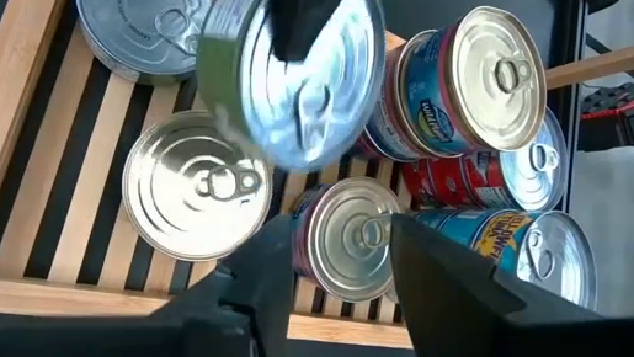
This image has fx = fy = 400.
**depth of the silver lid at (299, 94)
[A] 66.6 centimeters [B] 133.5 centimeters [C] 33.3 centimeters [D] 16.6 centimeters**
[D] 16.6 centimeters

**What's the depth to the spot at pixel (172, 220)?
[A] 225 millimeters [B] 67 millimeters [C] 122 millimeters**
[A] 225 millimeters

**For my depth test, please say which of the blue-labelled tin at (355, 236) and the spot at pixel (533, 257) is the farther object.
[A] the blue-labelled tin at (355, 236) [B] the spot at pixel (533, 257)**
[A] the blue-labelled tin at (355, 236)

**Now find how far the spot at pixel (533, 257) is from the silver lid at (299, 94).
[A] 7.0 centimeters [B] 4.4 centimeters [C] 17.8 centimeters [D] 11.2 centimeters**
[C] 17.8 centimeters

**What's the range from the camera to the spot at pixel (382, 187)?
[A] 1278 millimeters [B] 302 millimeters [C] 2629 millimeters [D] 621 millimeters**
[B] 302 millimeters

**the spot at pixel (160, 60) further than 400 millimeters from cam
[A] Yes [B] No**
[B] No

